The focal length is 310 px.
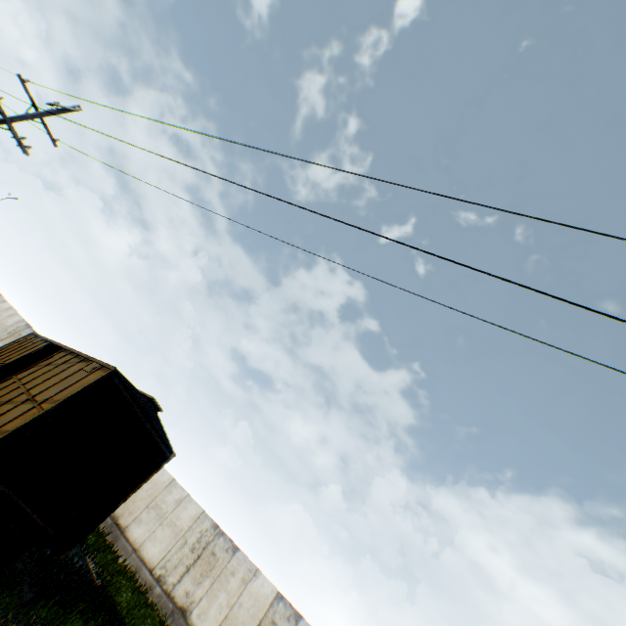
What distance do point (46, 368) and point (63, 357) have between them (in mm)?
563

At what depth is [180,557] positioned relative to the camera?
46.3 ft

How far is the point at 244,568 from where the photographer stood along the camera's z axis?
13.8 m

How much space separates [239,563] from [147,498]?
571cm

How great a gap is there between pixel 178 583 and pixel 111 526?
430 cm

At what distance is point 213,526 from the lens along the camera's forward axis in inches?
588

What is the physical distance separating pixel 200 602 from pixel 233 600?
1377 mm

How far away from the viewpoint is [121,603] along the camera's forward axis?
10398mm

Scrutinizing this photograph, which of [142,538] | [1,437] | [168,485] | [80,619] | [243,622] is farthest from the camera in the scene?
[168,485]

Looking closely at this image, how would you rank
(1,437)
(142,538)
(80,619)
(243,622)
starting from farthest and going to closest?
(142,538) → (243,622) → (80,619) → (1,437)

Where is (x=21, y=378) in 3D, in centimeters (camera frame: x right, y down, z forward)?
(-947, 211, 1015)

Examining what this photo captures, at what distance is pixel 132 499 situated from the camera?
51.7 ft

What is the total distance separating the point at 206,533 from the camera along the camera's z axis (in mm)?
14742

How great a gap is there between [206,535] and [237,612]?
10.6ft

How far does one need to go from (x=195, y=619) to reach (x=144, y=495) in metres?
5.90

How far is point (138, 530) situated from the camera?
48.6 feet

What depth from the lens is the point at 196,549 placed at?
14.3 meters

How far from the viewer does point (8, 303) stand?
86.0 ft

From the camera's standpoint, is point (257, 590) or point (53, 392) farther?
point (257, 590)

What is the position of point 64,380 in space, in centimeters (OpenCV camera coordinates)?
(-688, 185, 866)

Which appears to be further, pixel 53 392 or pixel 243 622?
pixel 243 622

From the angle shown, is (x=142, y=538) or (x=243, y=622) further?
(x=142, y=538)

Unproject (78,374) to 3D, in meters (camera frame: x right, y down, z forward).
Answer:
(-6.56, 1.71, 8.77)
